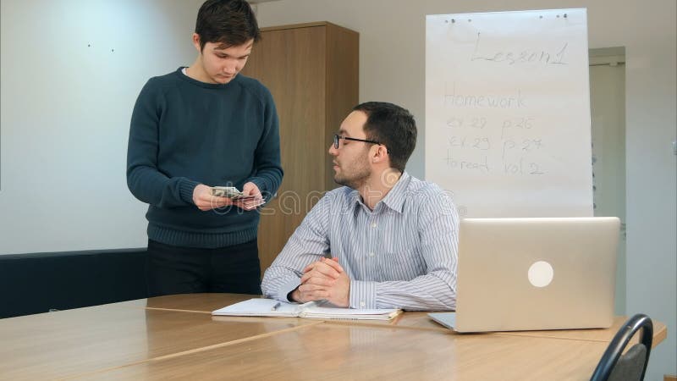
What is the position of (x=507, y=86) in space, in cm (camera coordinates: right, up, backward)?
(69, 43, -312)

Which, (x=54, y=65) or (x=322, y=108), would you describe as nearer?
(x=54, y=65)

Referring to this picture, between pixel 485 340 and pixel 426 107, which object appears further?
pixel 426 107

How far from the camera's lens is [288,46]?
5457 mm

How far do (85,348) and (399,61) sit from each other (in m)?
4.27

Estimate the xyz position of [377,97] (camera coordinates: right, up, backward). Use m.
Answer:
(0.29, 0.69, -5.62)

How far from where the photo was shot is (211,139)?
258cm

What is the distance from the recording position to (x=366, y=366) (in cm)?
140

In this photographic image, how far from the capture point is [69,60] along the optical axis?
4555mm

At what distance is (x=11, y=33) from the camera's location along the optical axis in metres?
4.15

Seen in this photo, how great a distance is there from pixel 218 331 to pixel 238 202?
745 mm

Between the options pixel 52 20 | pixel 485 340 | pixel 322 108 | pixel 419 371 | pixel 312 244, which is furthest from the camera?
pixel 322 108

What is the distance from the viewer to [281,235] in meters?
5.49

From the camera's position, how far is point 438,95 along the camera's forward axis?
10.4ft

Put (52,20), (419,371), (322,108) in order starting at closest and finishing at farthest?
(419,371) → (52,20) → (322,108)

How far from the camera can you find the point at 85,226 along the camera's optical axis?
4730mm

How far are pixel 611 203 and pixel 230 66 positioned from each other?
3.37 meters

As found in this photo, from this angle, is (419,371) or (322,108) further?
(322,108)

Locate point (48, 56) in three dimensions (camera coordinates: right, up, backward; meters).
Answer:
(-1.68, 0.78, -4.40)

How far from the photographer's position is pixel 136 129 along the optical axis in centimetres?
256

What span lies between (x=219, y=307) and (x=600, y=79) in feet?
12.4

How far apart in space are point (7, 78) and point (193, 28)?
1738mm

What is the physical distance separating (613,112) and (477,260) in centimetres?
376
